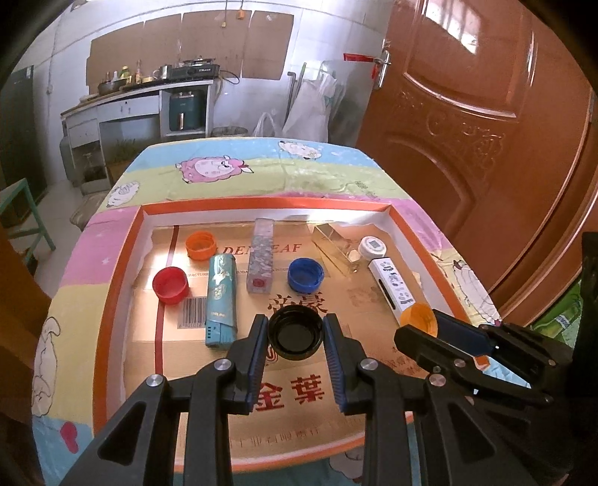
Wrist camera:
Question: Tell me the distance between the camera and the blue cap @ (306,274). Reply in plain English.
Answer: It's about 7.9 inches away.

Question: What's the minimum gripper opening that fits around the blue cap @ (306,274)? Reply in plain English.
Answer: The blue cap @ (306,274): about 1.2 inches.

